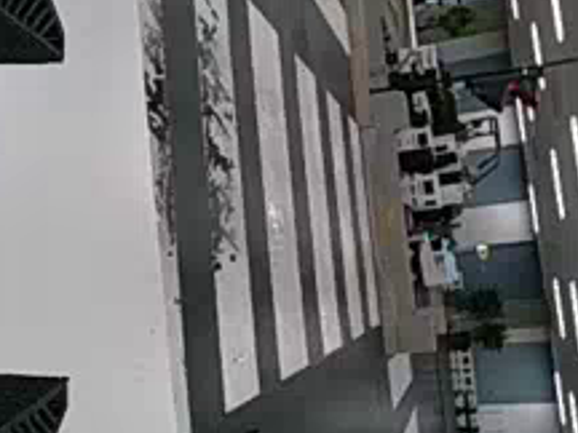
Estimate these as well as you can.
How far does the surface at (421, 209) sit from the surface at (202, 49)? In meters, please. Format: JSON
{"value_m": 7.25}
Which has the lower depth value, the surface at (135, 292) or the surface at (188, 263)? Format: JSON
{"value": "surface at (135, 292)"}
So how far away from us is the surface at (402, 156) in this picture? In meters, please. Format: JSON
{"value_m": 9.36}
